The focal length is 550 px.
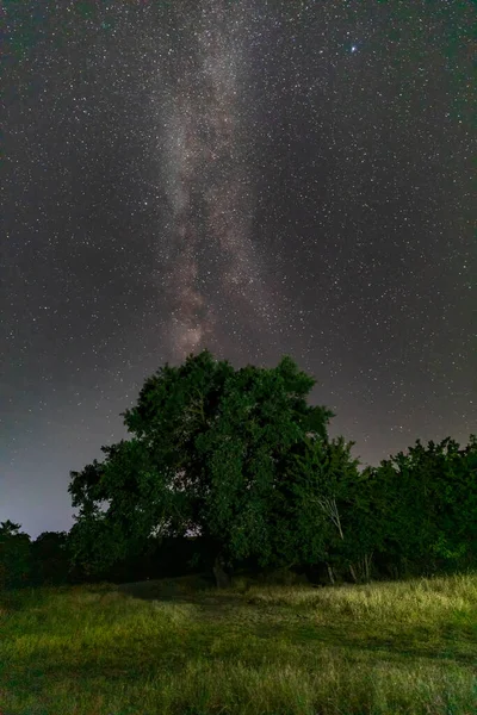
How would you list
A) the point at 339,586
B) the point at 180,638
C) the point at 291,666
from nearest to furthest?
the point at 291,666, the point at 180,638, the point at 339,586

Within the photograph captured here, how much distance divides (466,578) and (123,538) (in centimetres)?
1417

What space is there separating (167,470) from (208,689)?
62.0 feet

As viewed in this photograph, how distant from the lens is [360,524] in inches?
940

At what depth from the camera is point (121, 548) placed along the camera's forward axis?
2445 cm

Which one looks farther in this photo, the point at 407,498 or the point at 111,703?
the point at 407,498

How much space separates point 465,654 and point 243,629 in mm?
6063

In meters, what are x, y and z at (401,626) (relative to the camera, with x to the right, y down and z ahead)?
(3.91, 6.46, 13.25)

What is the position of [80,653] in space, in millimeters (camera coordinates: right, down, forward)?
(-3373, 6326, 11781)

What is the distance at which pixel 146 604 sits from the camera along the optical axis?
1845cm

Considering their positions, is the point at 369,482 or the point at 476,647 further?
the point at 369,482

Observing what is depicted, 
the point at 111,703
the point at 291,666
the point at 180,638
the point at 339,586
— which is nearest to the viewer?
the point at 111,703

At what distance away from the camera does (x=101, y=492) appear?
25.4m

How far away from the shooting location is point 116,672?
9758mm

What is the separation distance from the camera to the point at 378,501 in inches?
962

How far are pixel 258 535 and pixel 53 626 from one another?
10.2m

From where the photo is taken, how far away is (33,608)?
18.1 metres

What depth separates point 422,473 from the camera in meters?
26.5

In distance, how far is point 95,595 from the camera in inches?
858

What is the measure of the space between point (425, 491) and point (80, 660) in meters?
19.2

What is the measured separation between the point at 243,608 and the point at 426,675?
1221 cm

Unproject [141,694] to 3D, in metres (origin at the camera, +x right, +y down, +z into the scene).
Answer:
(-1.32, 4.57, 7.48)

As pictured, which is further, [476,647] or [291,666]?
[476,647]
